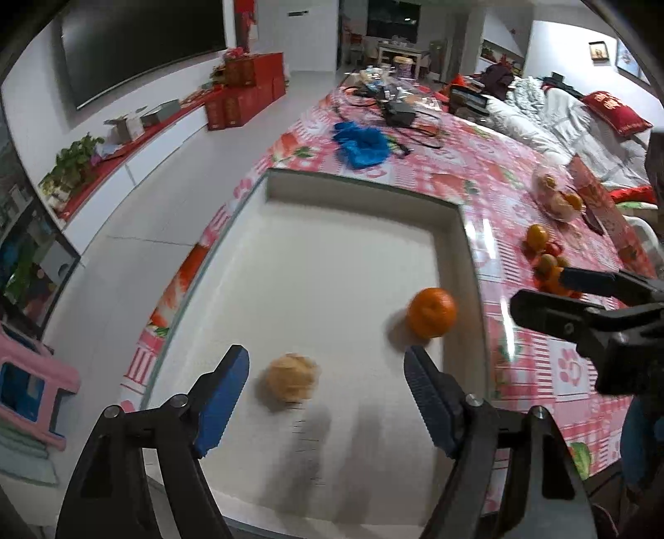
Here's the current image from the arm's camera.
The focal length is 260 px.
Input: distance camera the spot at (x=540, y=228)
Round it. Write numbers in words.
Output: twenty-three centimetres
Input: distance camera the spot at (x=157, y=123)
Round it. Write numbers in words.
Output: one hundred twenty-two centimetres
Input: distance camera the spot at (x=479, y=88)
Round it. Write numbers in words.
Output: one hundred sixty-one centimetres
